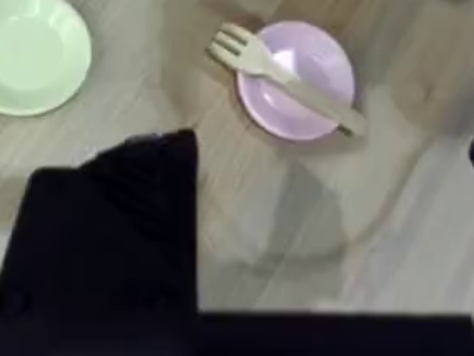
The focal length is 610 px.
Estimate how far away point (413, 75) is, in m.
0.42
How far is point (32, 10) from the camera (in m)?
0.37
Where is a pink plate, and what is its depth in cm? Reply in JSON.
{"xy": [306, 50], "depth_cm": 40.0}
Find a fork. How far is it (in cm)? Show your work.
Location: (240, 50)
Endpoints: (216, 35), (366, 125)
Size in the image = √((366 − 216)² + (125 − 35)²) = 175 px
Actual size ≈ 11.1 cm
Distance from the camera = focal length × actual size ÷ size in the image = 610 × 11.1 ÷ 175 = 38.7 cm
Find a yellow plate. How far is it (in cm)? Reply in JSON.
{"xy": [22, 39], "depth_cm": 36.6}
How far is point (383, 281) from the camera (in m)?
0.38
